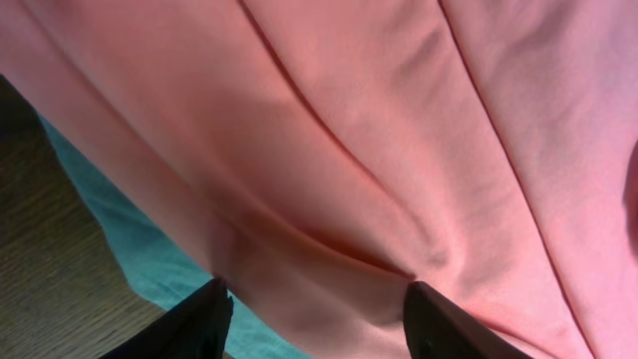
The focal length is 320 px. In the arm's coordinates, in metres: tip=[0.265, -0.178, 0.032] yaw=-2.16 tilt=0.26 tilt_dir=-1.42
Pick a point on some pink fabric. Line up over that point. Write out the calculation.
Pink fabric: pixel (362, 146)
Where the gripper would land: (303, 259)
Error right in the picture ~ 0.023 m
Error up in the picture ~ 0.039 m
Picture right, in the arm's axes = (cos(yaw), sin(yaw)) = (cos(-2.16), sin(-2.16)) = (-0.556, -0.831)
Picture up, in the arm's axes = (-sin(yaw), cos(yaw)) = (0.831, -0.556)
Move = error right * picture right + error up * picture up = 0.023 * (-0.556, -0.831) + 0.039 * (0.831, -0.556) = (0.020, -0.041) m
Goal = tip + move = (0.265, -0.178) + (0.020, -0.041) = (0.285, -0.219) m
Length of the move = sqrt(0.020**2 + (-0.041)**2) = 0.046 m
Lined up before the move (within 0.02 m)? 0.046 >= 0.02, so no
